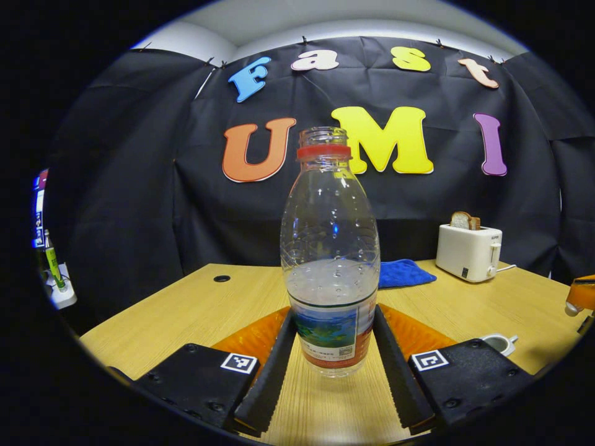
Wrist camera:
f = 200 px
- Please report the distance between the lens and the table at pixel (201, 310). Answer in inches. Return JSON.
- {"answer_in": 14.0}
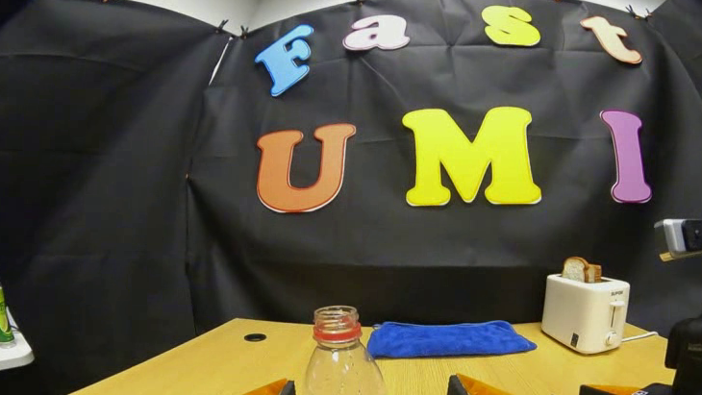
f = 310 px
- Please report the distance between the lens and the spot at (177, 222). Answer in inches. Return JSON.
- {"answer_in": 33.5}
